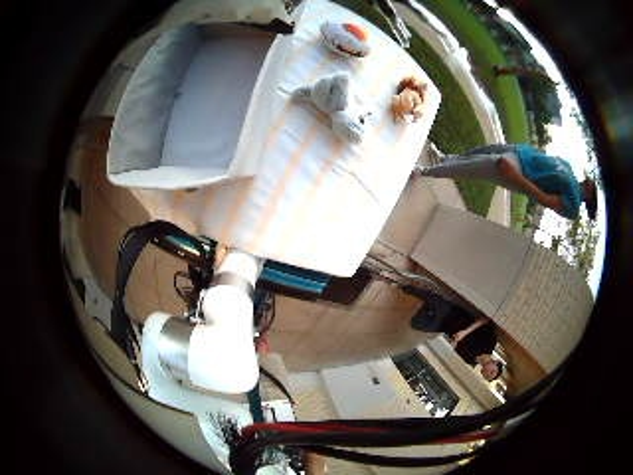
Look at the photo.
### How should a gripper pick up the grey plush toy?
Close gently around the middle of its soft body and lift it slowly.

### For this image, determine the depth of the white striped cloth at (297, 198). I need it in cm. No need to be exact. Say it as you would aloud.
thirty-one centimetres

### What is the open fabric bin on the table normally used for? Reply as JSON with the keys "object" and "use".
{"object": "open fabric bin", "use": "storing household items"}

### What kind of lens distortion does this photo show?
Strong circular fisheye distortion

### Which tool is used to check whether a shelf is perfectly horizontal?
A spirit level

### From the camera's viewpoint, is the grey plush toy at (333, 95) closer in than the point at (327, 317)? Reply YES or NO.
YES

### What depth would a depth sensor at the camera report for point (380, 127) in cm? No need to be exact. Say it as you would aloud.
thirty-two centimetres

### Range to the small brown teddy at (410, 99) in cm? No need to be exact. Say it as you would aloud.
twenty-six centimetres

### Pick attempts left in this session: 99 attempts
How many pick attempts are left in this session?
There are 99 attempts left in this session.

